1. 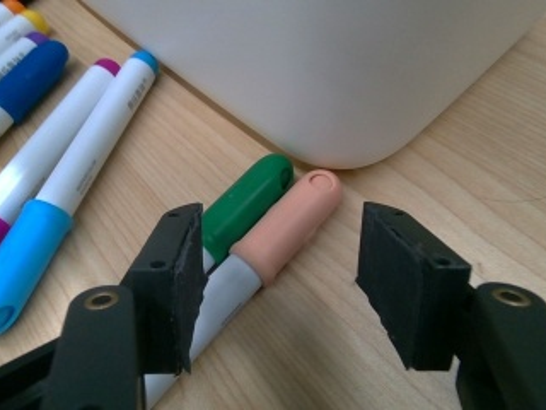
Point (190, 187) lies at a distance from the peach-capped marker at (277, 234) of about 48 millimeters.
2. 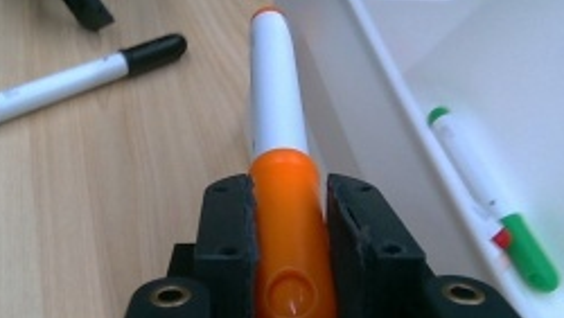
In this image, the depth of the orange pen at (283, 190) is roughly 105 millimeters.
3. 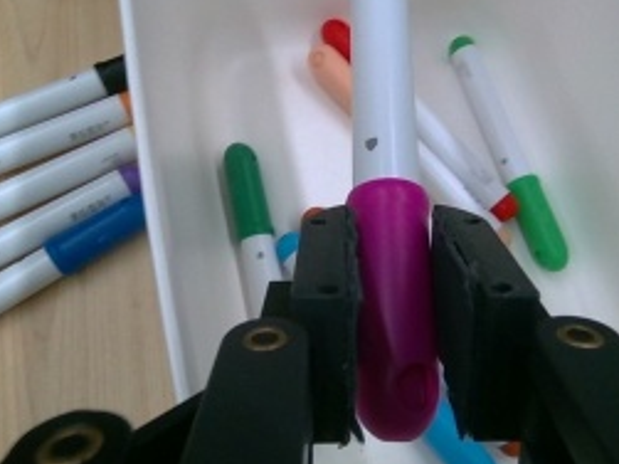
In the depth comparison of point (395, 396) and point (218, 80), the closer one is point (395, 396).
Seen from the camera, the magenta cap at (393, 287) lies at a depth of 95 millimeters.
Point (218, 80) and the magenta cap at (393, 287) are 197 millimeters apart.
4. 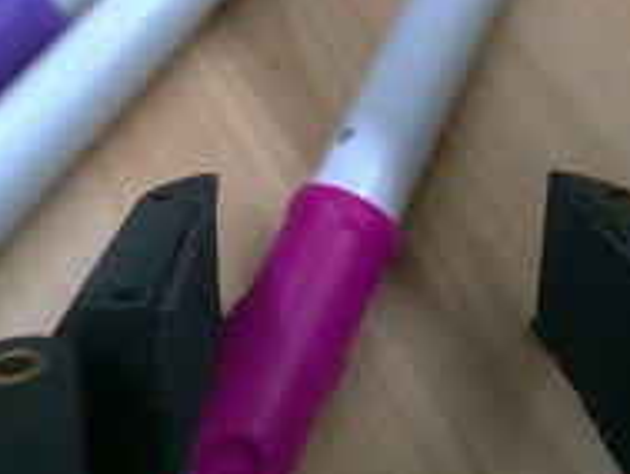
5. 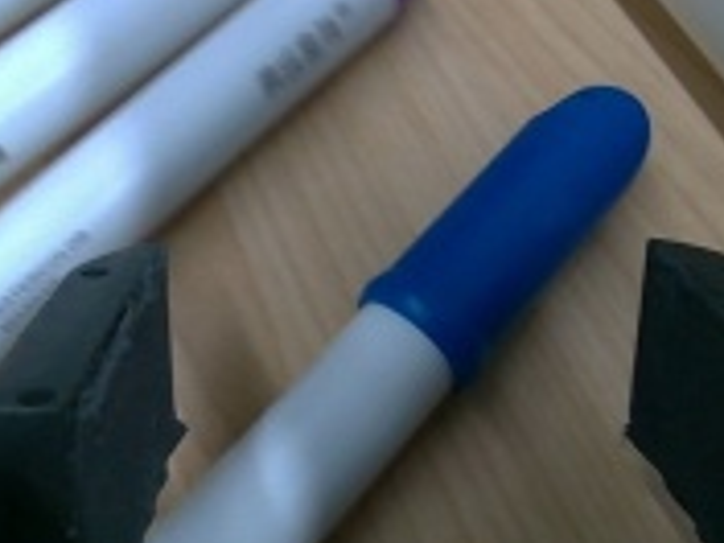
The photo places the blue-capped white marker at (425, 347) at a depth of 110 millimeters.
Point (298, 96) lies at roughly 123 millimeters from the camera.
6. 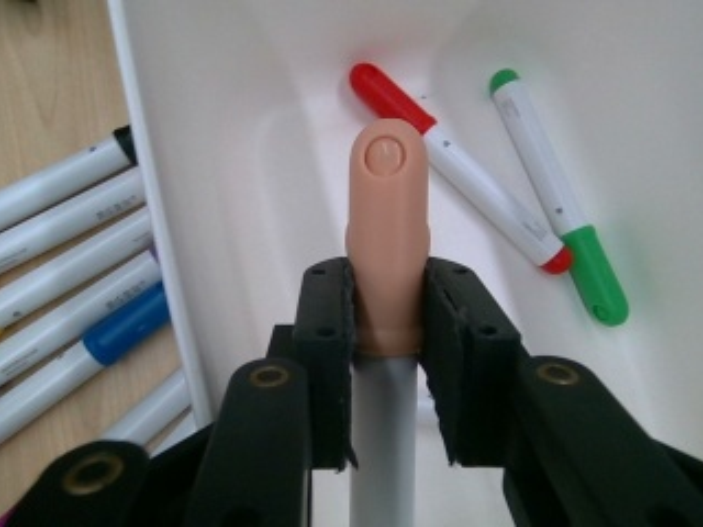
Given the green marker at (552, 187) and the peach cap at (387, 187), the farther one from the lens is the green marker.
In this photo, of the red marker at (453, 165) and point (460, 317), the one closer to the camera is point (460, 317).
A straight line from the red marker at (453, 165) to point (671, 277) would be 103 millimeters long.
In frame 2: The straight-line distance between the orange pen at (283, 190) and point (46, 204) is 184 millimeters.
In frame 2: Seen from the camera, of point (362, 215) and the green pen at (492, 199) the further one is the green pen at (492, 199).
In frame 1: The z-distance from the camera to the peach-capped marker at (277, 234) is 122 millimeters.
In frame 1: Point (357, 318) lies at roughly 124 millimeters from the camera.
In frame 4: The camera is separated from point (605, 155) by 120 millimeters.
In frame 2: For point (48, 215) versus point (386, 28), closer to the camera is point (48, 215).
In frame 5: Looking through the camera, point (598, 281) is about 125 millimeters away.
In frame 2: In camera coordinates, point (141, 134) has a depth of 286 millimeters.
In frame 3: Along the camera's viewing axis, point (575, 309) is 246 millimeters out.
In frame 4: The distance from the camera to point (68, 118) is 114 millimeters.
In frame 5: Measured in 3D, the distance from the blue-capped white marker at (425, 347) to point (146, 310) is 40 millimeters.
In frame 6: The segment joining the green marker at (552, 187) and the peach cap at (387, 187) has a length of 154 millimeters.
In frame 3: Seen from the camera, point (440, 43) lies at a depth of 285 millimeters.
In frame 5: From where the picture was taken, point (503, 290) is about 114 millimeters away.
